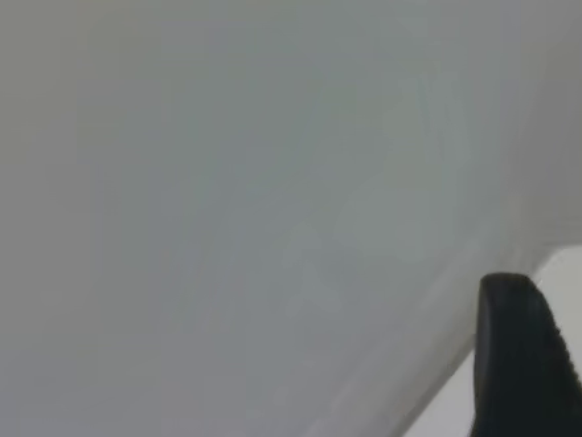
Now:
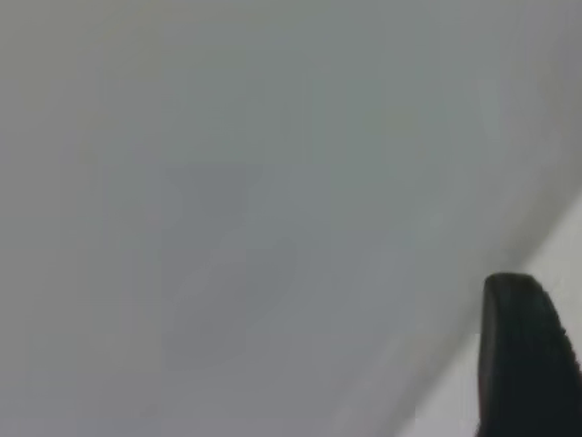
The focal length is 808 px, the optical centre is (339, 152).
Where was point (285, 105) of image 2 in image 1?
[249, 117]
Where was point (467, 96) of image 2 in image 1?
[445, 136]
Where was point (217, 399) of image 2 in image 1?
out of view
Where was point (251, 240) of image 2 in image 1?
[183, 281]
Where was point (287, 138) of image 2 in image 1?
[246, 158]
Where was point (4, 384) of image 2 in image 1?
out of view
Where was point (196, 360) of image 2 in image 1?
[88, 431]
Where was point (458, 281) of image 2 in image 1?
[402, 346]
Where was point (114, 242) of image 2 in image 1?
[4, 269]
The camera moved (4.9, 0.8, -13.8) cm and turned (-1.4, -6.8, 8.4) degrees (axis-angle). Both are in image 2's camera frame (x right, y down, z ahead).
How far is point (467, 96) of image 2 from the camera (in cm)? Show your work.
Same point in image 1: (445, 136)
Lens distortion: small
Without the rotation = (445, 136) rotated by (1.4, 6.8, -8.4) degrees = (539, 93)
Shift in x = 539 − 467 = 72 px
Pixels from centre = 539 − 339 = 200 px
Depth = (focal length × move right − pixels from centre × move ahead) / shift = (808 × 4.9 − 200 × (-13.8)) / 72 = (3959.2 − (-2760)) / 72 = 6719.2 / 72 = 93.3 cm
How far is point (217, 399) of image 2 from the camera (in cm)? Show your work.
Same point in image 1: out of view, so can't triangulate
Estimated depth ≈ 69.1 cm
